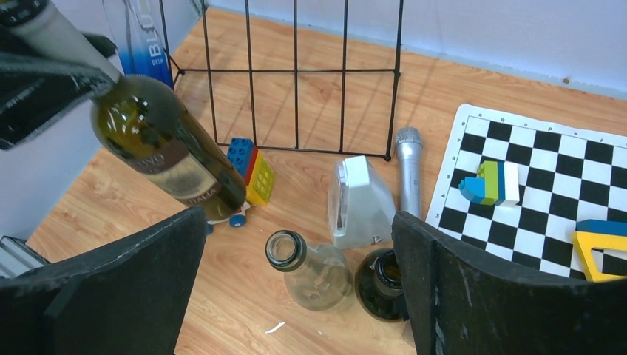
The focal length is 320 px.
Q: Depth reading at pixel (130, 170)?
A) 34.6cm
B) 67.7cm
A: B) 67.7cm
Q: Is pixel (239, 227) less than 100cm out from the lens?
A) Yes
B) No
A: A) Yes
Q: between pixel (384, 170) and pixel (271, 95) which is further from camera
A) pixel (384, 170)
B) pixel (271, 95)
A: B) pixel (271, 95)
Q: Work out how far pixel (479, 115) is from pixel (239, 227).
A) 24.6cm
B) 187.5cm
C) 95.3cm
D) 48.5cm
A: D) 48.5cm
